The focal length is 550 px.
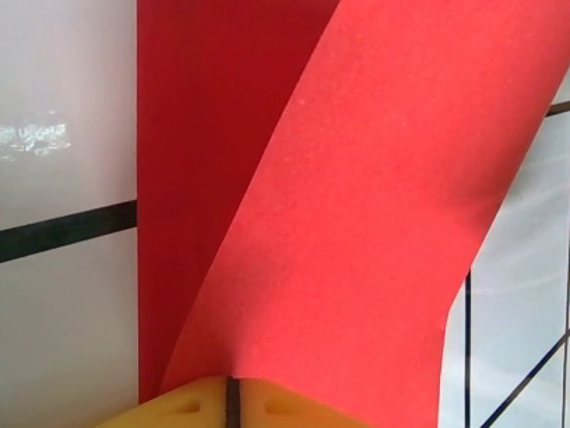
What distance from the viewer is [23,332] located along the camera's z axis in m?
0.068

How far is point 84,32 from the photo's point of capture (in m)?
0.070

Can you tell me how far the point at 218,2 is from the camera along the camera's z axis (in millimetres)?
86

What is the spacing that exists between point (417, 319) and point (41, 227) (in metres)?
0.103

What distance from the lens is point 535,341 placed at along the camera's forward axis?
225 millimetres

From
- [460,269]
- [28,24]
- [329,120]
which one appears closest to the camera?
[28,24]

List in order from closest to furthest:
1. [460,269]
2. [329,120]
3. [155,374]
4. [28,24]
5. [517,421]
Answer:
[28,24], [155,374], [329,120], [460,269], [517,421]

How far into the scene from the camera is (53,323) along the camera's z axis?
71 millimetres

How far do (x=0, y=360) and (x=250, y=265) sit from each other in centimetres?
4.4

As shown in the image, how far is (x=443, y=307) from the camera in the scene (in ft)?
0.515

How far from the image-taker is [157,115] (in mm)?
80

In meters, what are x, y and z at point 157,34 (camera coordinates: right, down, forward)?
(-0.019, -0.026, 0.079)

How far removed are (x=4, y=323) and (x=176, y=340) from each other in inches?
1.13

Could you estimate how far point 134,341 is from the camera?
0.267 ft

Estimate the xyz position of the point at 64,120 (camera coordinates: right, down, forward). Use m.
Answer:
(-0.029, -0.012, 0.069)

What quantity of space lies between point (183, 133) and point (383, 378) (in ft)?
0.272

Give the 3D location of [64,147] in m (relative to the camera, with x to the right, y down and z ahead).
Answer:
(-0.029, -0.009, 0.070)

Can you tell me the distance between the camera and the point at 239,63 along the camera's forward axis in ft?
0.299

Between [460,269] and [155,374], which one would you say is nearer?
[155,374]

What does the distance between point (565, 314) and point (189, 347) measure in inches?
8.32

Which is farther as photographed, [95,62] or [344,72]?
[344,72]

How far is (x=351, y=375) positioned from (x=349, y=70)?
0.215 feet

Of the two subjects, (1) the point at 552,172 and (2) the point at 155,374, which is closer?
(2) the point at 155,374
